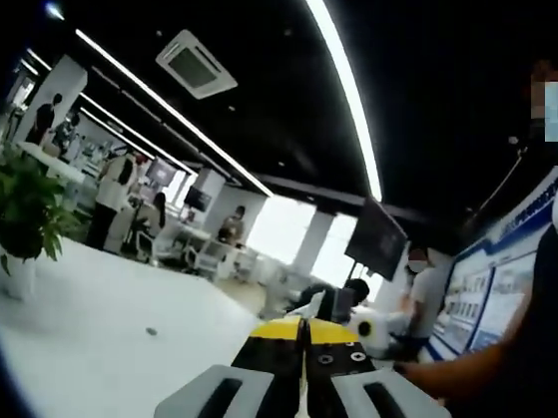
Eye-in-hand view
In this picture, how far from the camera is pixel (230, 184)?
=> 22.1 feet
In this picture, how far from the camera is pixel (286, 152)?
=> 11.7 feet
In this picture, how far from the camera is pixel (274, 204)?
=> 19.4 feet
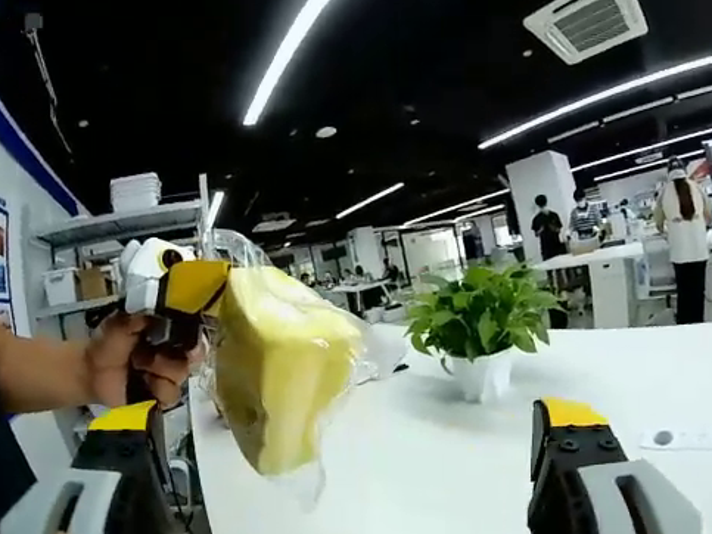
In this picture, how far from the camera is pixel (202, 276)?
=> 0.5 feet
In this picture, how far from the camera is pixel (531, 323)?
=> 2.0 feet
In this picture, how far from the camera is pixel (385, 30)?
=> 5.9 feet
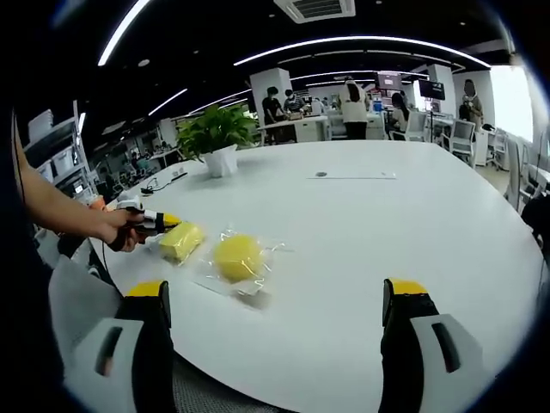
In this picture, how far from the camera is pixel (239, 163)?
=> 3.1 feet
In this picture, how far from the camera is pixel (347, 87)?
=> 6.8 feet
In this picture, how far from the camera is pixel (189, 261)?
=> 1.1 feet
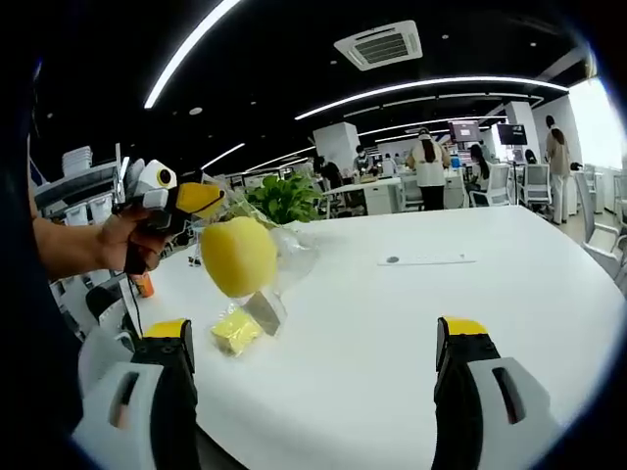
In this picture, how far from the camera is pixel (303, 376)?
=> 0.9 feet
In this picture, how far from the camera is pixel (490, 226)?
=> 1.9 feet
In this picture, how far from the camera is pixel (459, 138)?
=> 7.6 feet
